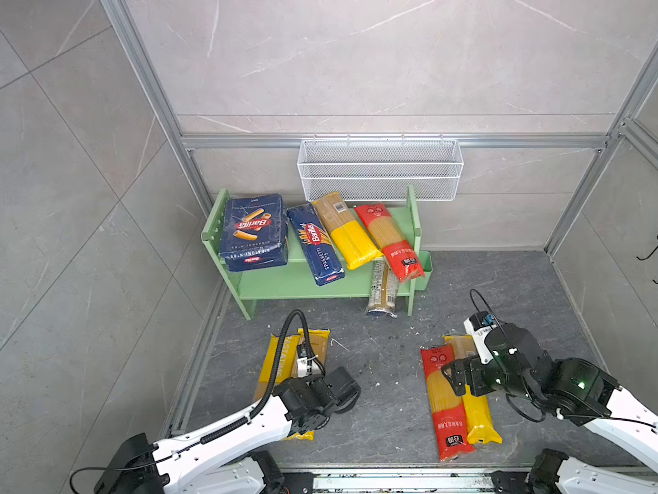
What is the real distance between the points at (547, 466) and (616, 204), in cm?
73.6
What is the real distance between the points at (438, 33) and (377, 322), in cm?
75.3
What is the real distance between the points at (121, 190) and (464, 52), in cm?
83.8
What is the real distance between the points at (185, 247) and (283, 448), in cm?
63.4
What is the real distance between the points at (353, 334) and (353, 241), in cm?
31.7
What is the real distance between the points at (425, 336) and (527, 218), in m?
0.556
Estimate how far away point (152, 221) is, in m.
0.819
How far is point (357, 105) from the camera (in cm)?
87.0
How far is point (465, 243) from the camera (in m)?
1.261
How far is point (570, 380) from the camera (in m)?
0.472
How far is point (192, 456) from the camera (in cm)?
44.1
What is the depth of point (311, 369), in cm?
70.3
